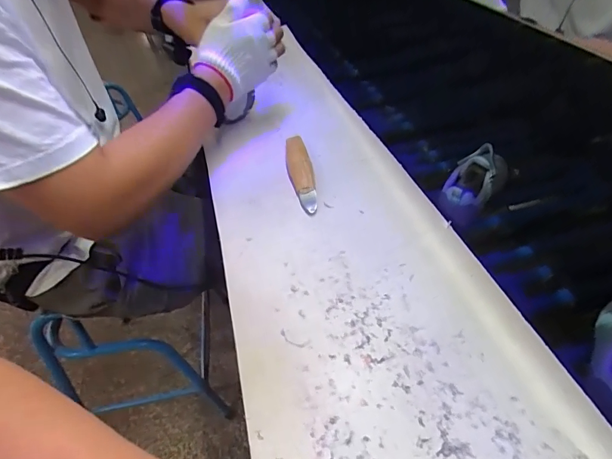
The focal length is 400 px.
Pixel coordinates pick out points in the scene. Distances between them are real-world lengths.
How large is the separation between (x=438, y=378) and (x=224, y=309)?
3.380ft

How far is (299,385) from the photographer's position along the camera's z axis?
350 mm

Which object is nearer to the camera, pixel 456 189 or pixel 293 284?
pixel 293 284

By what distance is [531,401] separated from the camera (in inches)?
12.76

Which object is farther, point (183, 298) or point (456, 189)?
point (183, 298)

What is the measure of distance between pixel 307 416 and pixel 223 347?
94.4 centimetres

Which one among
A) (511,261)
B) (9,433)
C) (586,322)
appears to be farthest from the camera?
(511,261)

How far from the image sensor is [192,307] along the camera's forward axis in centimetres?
127.3

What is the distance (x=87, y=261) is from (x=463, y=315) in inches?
21.55

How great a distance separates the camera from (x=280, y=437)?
320mm

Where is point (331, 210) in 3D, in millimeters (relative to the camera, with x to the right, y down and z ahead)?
(33, -24, 519)

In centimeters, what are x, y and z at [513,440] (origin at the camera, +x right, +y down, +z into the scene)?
(15.7, 16.0, 30.6)

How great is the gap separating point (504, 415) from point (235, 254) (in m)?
0.309

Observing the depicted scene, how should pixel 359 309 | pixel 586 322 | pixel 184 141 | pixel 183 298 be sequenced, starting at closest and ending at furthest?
1. pixel 359 309
2. pixel 586 322
3. pixel 184 141
4. pixel 183 298

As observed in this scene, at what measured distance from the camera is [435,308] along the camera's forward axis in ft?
1.301

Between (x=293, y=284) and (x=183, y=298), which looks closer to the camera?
(x=293, y=284)

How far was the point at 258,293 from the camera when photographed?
0.432 metres

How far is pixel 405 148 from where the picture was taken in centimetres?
70.8

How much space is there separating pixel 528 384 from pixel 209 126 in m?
0.495

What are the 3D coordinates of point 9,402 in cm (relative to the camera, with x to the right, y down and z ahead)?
(-17.4, 10.2, 23.7)

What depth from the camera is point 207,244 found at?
850 mm

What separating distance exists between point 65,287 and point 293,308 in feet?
1.370

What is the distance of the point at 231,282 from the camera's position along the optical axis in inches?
17.61
